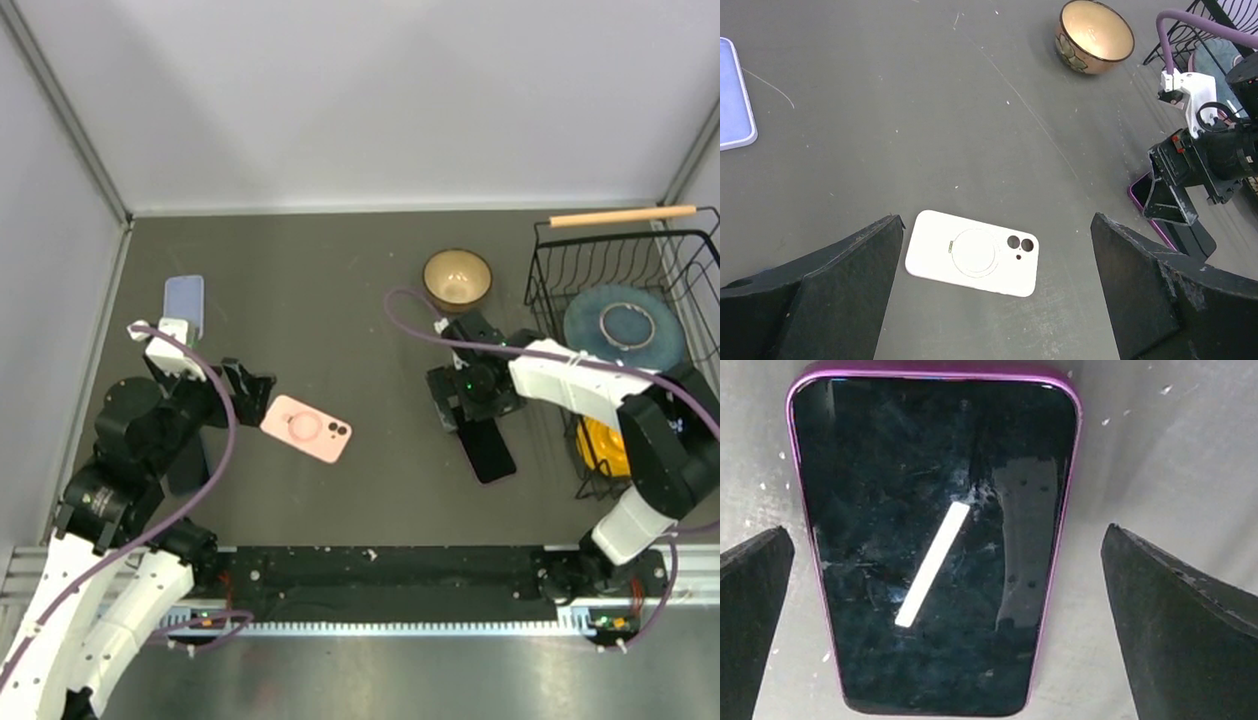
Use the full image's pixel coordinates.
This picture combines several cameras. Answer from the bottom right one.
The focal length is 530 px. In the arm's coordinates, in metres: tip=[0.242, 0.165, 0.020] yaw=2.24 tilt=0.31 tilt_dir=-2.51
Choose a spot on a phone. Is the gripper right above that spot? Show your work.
Phone: pixel (934, 536)
Where the gripper would land: (946, 538)
Error right in the picture: about -0.003 m
Error up in the picture: about 0.001 m
Picture right, in the arm's axes = (cos(yaw), sin(yaw)) = (cos(2.24), sin(2.24)) = (-0.620, 0.784)
Picture up, in the arm's axes = (-sin(yaw), cos(yaw)) = (-0.784, -0.620)
Move = error right * picture right + error up * picture up = -0.003 * (-0.620, 0.784) + 0.001 * (-0.784, -0.620) = (0.001, -0.003) m
Goal = tip + move = (0.242, 0.165) + (0.001, -0.003) = (0.243, 0.162) m
Length of the move = sqrt(0.001^2 + (-0.003)^2) = 0.003 m
Lined up (within 0.02 m)? 0.003 < 0.02, so yes
